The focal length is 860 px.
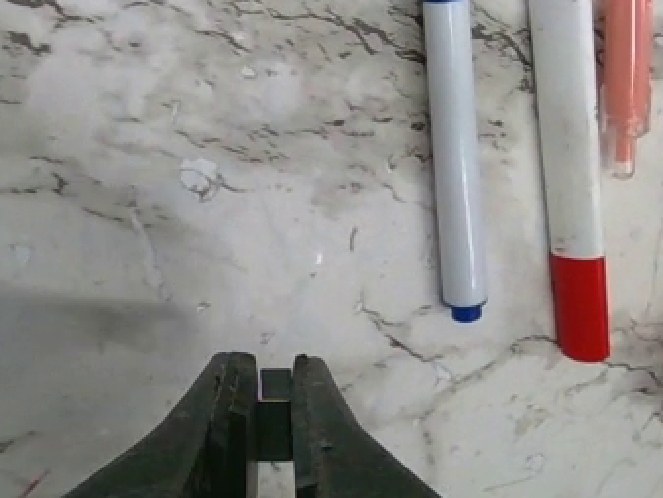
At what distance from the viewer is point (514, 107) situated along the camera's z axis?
19.4cm

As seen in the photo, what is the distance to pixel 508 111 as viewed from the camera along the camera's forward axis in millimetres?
193

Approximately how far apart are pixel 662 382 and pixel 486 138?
0.108 m

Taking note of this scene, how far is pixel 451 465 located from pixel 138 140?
0.388ft

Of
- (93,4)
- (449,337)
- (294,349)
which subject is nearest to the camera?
(93,4)

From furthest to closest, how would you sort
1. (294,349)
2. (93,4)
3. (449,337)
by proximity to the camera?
(449,337), (294,349), (93,4)

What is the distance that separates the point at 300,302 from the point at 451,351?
46 millimetres

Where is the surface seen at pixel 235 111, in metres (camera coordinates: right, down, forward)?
(-0.018, -0.026, 0.160)

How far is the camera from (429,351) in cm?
20.2

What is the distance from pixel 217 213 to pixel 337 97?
0.033 meters

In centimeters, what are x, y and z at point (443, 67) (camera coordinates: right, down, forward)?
(2.2, -3.6, 17.2)

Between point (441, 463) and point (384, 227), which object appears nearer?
point (384, 227)

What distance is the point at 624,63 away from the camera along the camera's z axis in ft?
0.643

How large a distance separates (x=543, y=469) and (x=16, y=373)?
0.486 ft

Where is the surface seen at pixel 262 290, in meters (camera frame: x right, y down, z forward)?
(-0.014, 0.008, 0.174)

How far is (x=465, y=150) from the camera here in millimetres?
179

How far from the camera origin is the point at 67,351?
0.513 feet

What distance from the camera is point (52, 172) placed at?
0.146 metres

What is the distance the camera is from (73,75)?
143 millimetres

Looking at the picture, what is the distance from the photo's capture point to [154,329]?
164mm

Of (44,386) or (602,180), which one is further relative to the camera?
(602,180)

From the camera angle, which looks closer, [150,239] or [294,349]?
[150,239]

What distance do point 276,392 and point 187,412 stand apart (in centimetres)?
4.3
